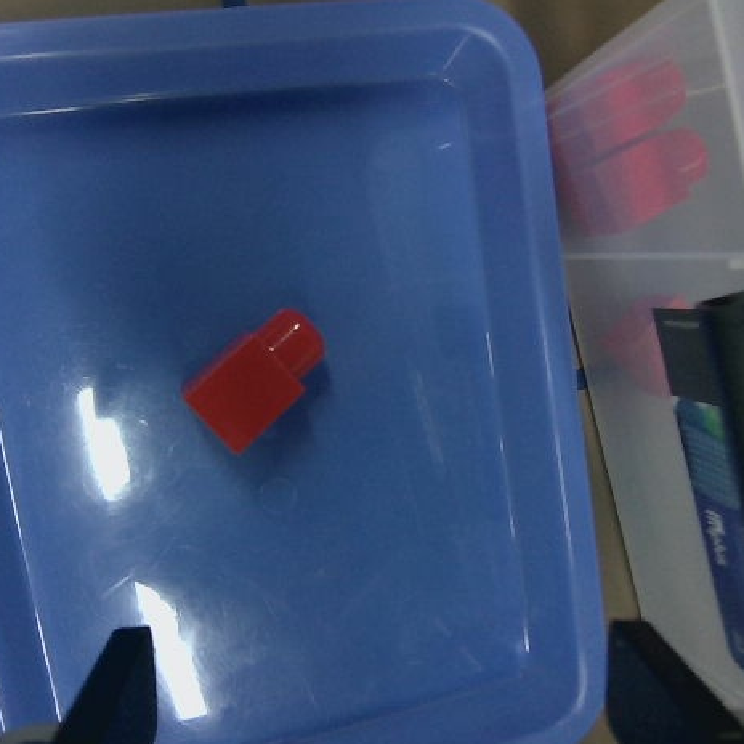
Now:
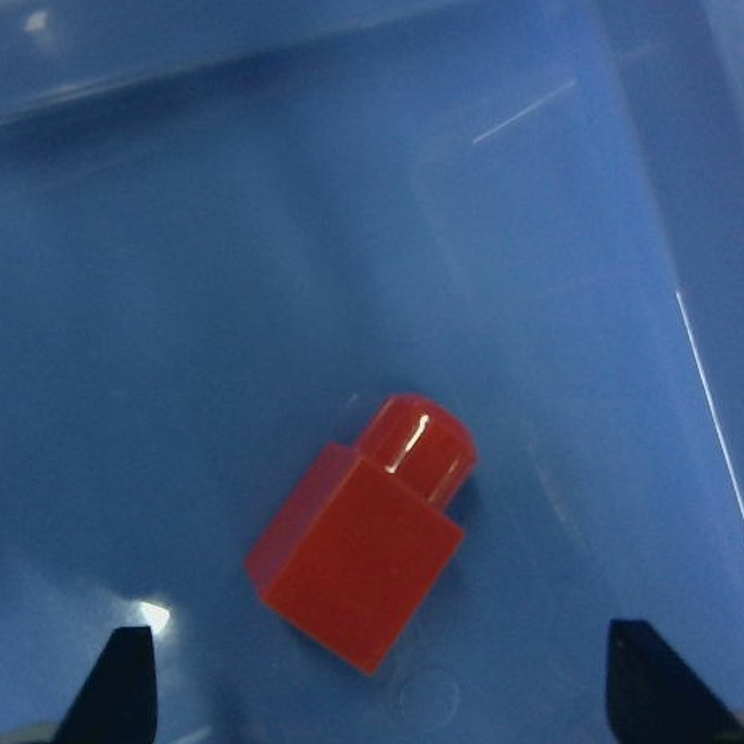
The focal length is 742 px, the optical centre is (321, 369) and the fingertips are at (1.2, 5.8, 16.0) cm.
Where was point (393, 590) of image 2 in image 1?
[258, 410]
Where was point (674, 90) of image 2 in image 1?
[498, 163]
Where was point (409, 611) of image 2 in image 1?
[265, 423]
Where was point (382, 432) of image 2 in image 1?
[271, 327]
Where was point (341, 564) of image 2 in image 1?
[232, 387]
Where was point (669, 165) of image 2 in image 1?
[490, 209]
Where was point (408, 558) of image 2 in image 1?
[270, 394]
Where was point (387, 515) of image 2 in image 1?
[262, 368]
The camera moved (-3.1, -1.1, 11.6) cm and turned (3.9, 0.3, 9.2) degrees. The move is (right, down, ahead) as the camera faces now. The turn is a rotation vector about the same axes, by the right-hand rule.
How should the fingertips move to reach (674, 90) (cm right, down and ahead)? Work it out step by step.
Match in image 1: (498, 163)
Lens distortion: small
With the camera's turn undone = (498, 163) rotated by (-3.9, -0.3, -9.2) degrees = (460, 192)
Shift in x = 460 - 674 = -214 px
Pixels from centre = 460 - 321 = 139 px
Depth = (focal length * move right - pixels from centre * move ahead) / shift = (742 * (-3.1) - 139 * 11.6) / (-214) = (-2300.2 - 1612.4) / (-214) = -3912.6 / (-214) = 18.3 cm
Right of the camera = (x - centre x) * depth / focal length = (674 - 321) * 18.3 / 742 = 8.7 cm
Down from the camera = (y - centre y) * depth / focal length = (90 - 369) * 18.3 / 742 = -6.9 cm
From the fingertips = (right, down, depth) - fingertips = (8.7, -6.9, 18.3) - (1.2, 5.8, 16.0) = (7.5, -12.7, 2.3) cm
Between the fingers? no
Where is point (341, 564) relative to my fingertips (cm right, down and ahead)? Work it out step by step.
Match in image 1: (232, 387)
Lens distortion: small
With the camera's turn undone = (232, 387) rotated by (-3.9, -0.3, -9.2) degrees = (236, 452)
Shift in y = 452 - 564 = -112 px
Pixels from centre = 452 - 369 = 83 px
Depth = (focal length * move down - pixels from centre * move ahead) / shift = (742 * (-1.1) - 83 * 11.6) / (-112) = (-816.2 - 962.8) / (-112) = -1779 / (-112) = 15.9 cm
Right of the camera = (x - centre x) * depth / focal length = (341 - 321) * 15.9 / 742 = 0.4 cm
Down from the camera = (y - centre y) * depth / focal length = (564 - 369) * 15.9 / 742 = 4.2 cm
From the fingertips = (right, down, depth) - fingertips = (0.4, 4.2, 15.9) - (1.2, 5.8, 16.0) = (-0.8, -1.6, -0.1) cm
Between the fingers? maybe
